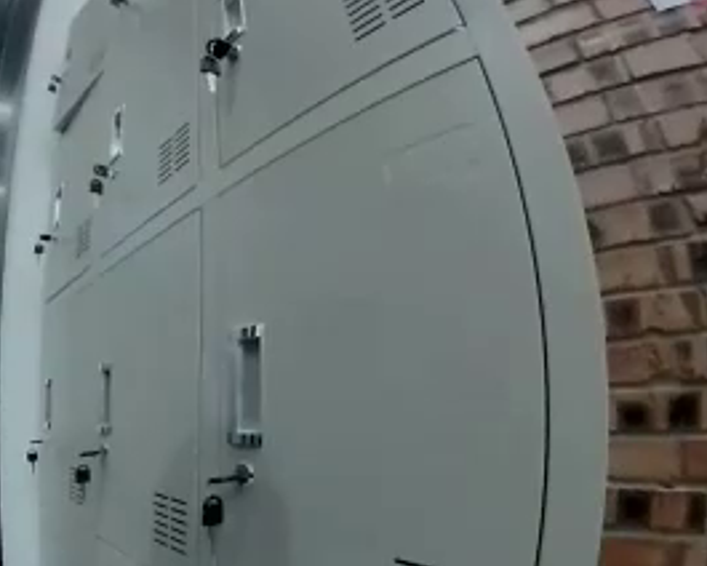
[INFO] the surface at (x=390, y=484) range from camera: 10.4 inches
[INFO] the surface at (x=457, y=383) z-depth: 10.5 inches
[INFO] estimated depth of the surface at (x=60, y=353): 23.5 inches
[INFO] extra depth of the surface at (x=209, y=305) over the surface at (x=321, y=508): 4.6 inches
